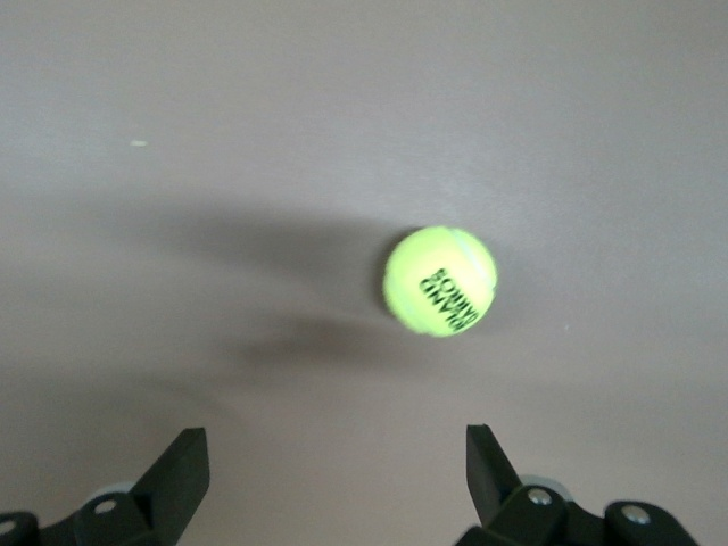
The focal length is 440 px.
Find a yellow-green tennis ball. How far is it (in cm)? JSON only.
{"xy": [440, 275], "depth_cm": 25.2}
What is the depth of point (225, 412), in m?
0.32
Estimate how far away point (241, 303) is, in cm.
31.2
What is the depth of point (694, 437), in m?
0.33
